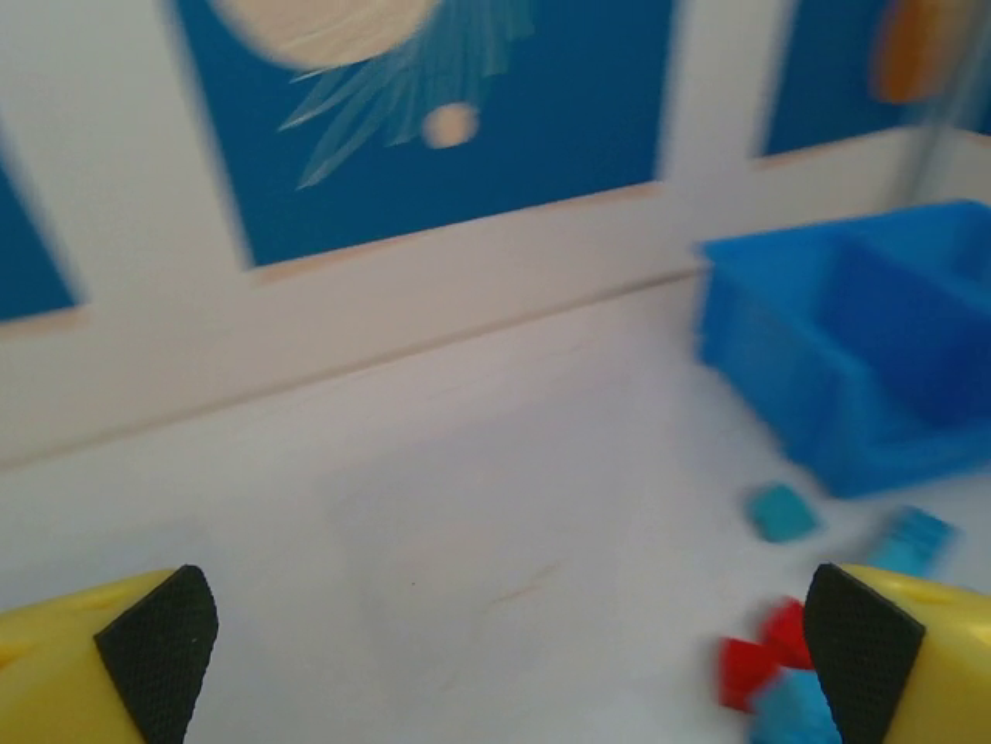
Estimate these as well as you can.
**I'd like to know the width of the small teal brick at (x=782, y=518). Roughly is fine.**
about 37 mm

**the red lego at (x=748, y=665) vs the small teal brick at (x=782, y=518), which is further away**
the small teal brick

